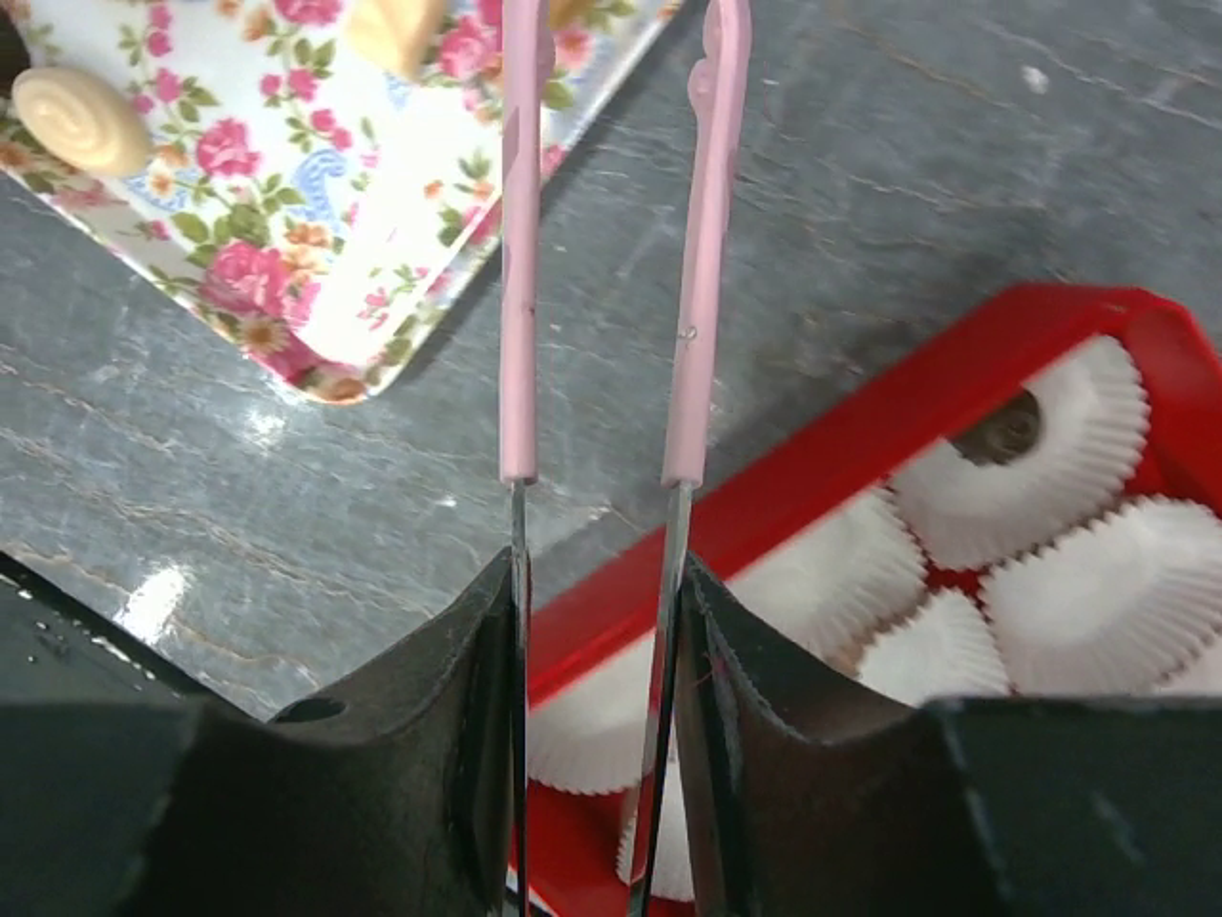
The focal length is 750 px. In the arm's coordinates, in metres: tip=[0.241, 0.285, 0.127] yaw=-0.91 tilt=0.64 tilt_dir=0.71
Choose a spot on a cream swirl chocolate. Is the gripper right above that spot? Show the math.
Cream swirl chocolate: at (75, 121)
Spot straight below the gripper: (611, 444)
Gap right in the picture: about -0.160 m
Gap up in the picture: about 0.104 m
Picture right, in the arm's axes = (cos(yaw), sin(yaw)) = (cos(-0.91), sin(-0.91)) = (0.614, -0.790)
Picture up, in the arm's axes = (-sin(yaw), cos(yaw)) = (0.790, 0.614)
Move = gap right * picture right + gap up * picture up = -0.160 * (0.614, -0.790) + 0.104 * (0.790, 0.614) = (-0.016, 0.190) m
New position = tip + move = (0.241, 0.285) + (-0.016, 0.190) = (0.225, 0.475) m
Length of the move = sqrt((-0.016)^2 + 0.190^2) = 0.191 m
Lined up (within 0.02 m)? 0.191 >= 0.02, so no
